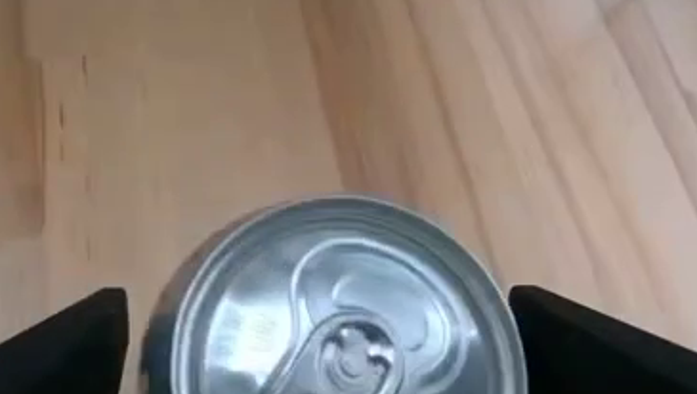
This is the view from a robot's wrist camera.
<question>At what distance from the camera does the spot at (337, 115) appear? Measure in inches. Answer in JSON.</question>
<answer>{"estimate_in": 9.8}</answer>
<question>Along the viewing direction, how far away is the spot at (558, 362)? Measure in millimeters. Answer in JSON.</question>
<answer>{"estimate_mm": 96}</answer>
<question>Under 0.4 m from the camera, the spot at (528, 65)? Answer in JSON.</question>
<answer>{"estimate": true}</answer>
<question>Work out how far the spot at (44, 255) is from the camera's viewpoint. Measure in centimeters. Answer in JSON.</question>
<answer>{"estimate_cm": 20.1}</answer>
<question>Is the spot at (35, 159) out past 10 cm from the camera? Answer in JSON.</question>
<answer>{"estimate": true}</answer>
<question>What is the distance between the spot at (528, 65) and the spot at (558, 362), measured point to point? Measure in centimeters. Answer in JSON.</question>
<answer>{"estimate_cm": 20.8}</answer>
